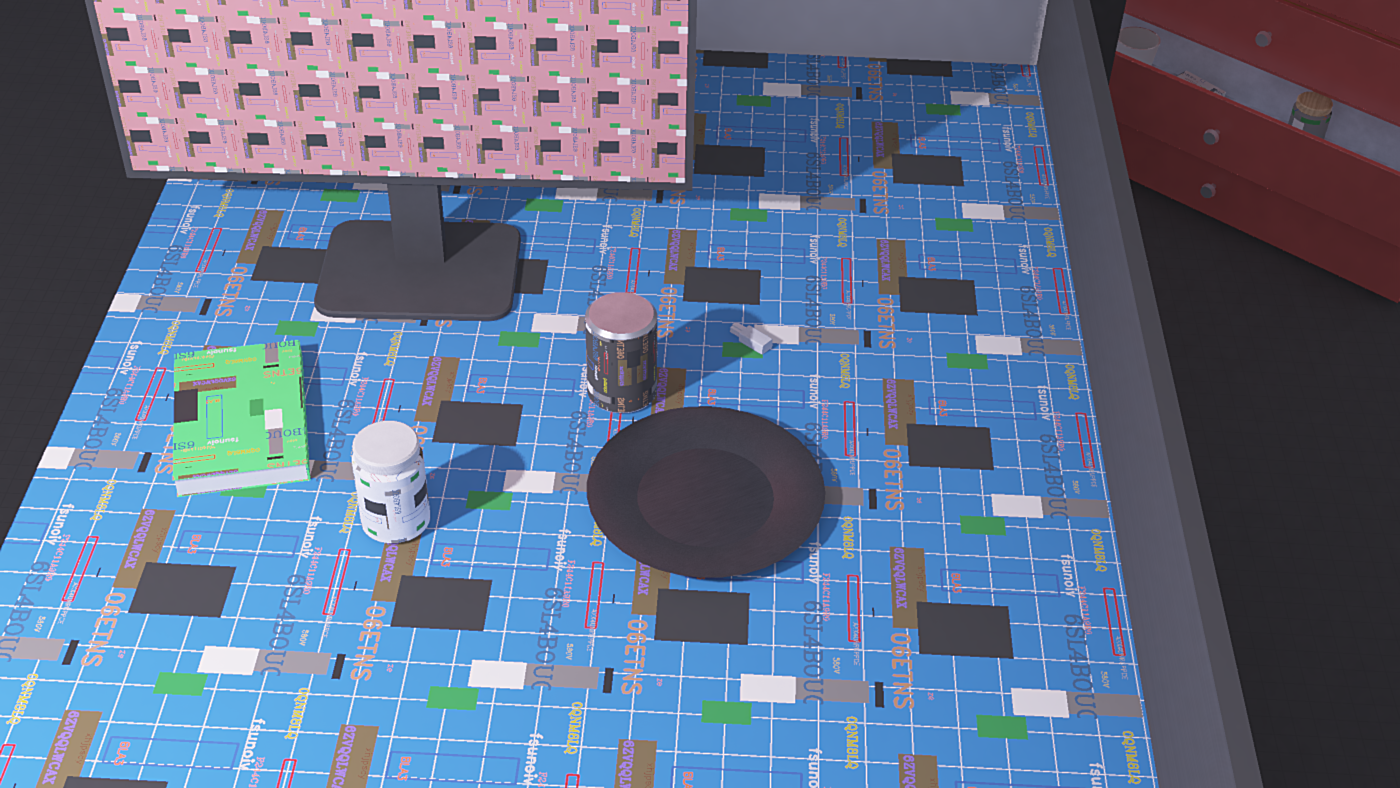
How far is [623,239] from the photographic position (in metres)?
2.086

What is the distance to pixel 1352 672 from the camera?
102.10 inches

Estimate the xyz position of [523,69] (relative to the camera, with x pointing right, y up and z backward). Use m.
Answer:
(-0.182, 0.335, -1.843)

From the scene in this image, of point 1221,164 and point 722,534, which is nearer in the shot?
point 722,534

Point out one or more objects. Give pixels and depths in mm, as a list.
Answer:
- book (239, 418): 1815 mm
- plate (705, 491): 1782 mm

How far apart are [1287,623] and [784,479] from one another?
1.202 meters

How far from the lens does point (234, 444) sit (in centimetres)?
178.7

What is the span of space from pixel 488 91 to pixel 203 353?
0.410 m

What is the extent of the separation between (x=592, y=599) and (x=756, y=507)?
197mm

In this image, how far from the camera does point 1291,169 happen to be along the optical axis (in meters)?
3.142

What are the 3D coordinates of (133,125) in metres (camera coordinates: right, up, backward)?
(-0.601, 0.285, -1.893)

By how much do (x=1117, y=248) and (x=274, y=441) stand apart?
0.875m

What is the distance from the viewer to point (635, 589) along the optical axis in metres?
1.691

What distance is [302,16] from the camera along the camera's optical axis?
1802 millimetres

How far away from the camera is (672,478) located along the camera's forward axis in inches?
70.65

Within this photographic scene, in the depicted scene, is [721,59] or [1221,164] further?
[1221,164]

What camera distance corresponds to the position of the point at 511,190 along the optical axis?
7.058 ft

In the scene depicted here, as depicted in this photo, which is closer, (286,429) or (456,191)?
(286,429)
